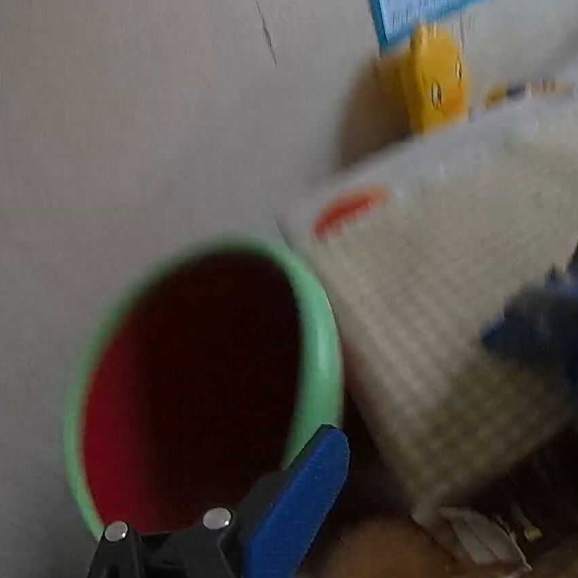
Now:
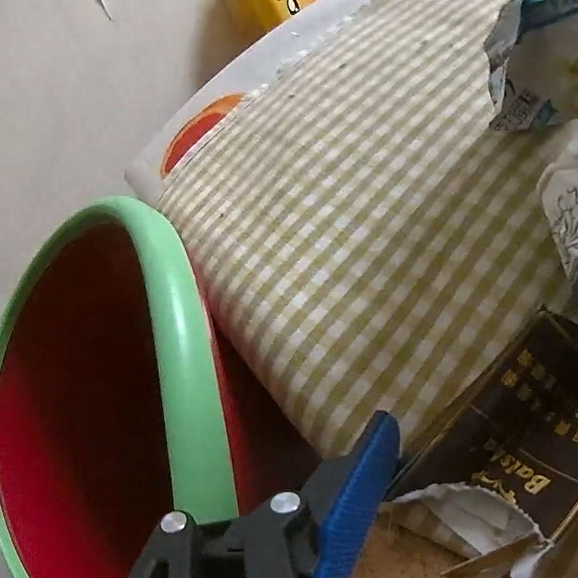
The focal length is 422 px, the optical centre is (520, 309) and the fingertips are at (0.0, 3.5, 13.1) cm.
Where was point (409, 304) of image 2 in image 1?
[482, 400]
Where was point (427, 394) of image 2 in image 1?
[477, 461]
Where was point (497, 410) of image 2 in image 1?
[519, 484]
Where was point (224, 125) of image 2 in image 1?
[371, 217]
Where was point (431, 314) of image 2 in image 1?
[496, 411]
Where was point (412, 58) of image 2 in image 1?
[526, 202]
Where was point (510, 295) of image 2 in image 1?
[551, 411]
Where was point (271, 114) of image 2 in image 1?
[408, 220]
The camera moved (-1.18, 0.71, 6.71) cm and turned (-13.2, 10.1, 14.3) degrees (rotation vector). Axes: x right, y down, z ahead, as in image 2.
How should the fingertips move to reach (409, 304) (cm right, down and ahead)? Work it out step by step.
Same point in image 1: (482, 400)
Lens distortion: too large to triangulate
Depth by eye ≈ 14.8 cm
Right of the camera = (x - centre x) · depth / focal length = (409 - 520) · 14.8 / 422 = -3.9 cm
Down from the camera = (y - centre y) · depth / focal length = (304 - 309) · 14.8 / 422 = -0.2 cm
Offset = (right, down, depth) - fingertips = (-3.9, -0.2, 14.8) - (0.0, 3.5, 13.1) = (-3.9, -3.7, 1.7) cm
If I closed now, would that point be between the fingertips? no
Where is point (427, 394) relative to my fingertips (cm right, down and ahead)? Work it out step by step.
Same point in image 1: (477, 461)
Lens distortion: too large to triangulate
Depth by eye ≈ 13.7 cm
Right of the camera = (x - centre x) · depth / focal length = (427 - 520) · 13.7 / 422 = -3.0 cm
Down from the camera = (y - centre y) · depth / focal length = (394 - 309) · 13.7 / 422 = 2.8 cm
Offset = (right, down, depth) - fingertips = (-3.0, 2.8, 13.7) - (0.0, 3.5, 13.1) = (-3.0, -0.7, 0.6) cm
If I closed now, would that point be between the fingertips? maybe
